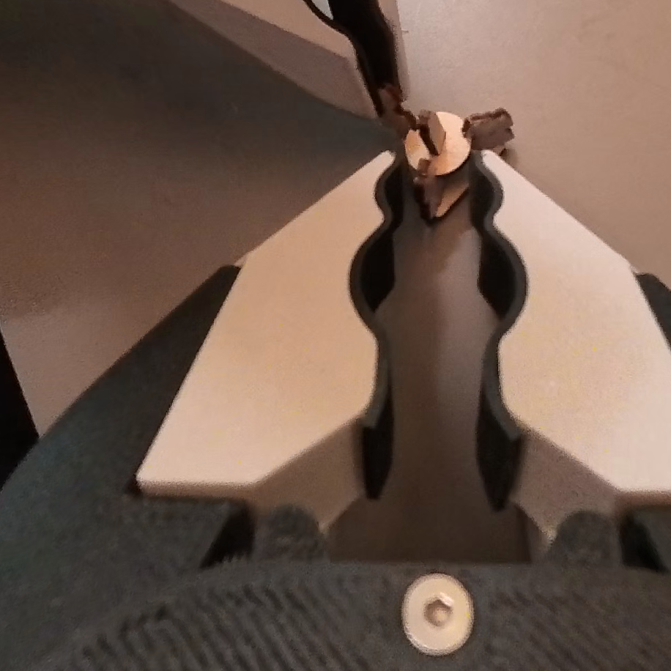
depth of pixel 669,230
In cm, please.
About 13 cm.

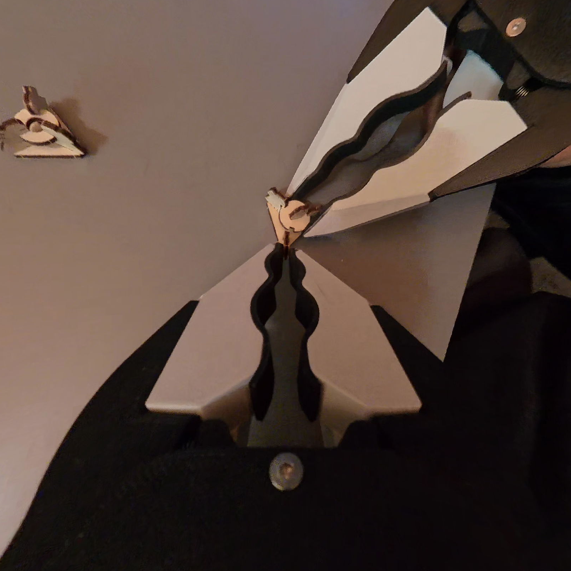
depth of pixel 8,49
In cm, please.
About 14 cm.

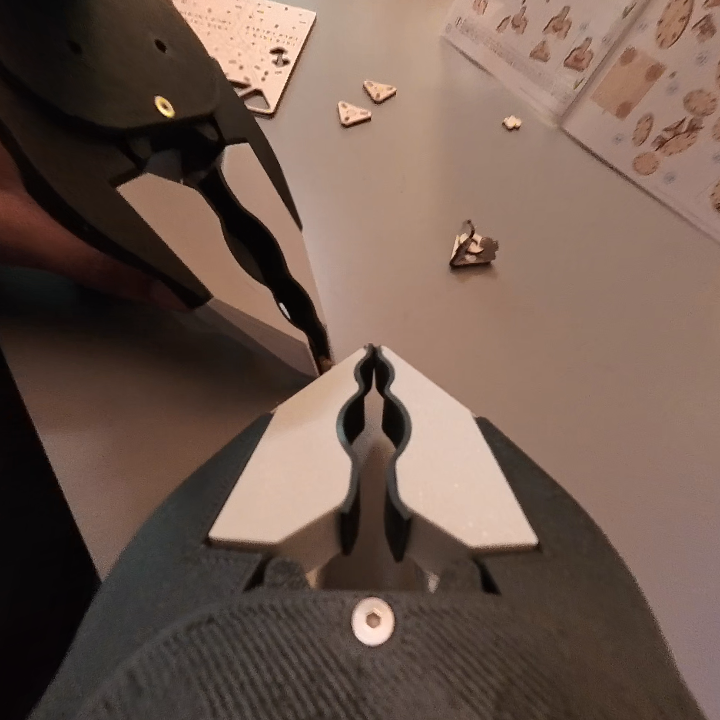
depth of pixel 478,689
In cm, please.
About 4 cm.

